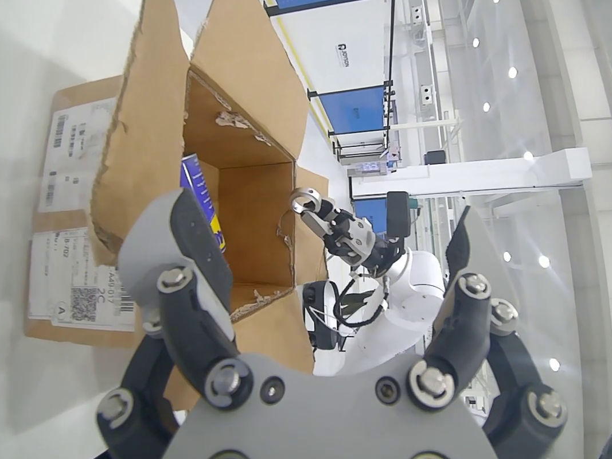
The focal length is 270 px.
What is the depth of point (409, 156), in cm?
623.8
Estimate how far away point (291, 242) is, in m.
0.50
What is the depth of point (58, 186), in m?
0.24
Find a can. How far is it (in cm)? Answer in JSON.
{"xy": [191, 175], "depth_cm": 36.9}
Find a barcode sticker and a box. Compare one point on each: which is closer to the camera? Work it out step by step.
Barcode sticker: pixel (71, 292), depth ≈ 21.1 cm
Box: pixel (234, 105), depth ≈ 30.2 cm
Comparison: 21.1 < 30.2
Answer: barcode sticker
